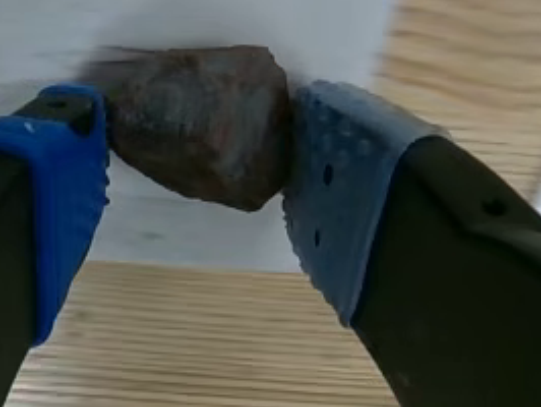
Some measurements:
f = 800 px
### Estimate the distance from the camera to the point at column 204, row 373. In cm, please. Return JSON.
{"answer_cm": 17.0}

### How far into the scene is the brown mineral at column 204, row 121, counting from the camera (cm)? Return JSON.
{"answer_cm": 13.2}

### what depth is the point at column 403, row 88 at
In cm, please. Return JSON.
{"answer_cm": 13.7}

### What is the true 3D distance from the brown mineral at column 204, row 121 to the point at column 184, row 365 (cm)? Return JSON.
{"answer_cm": 5.9}

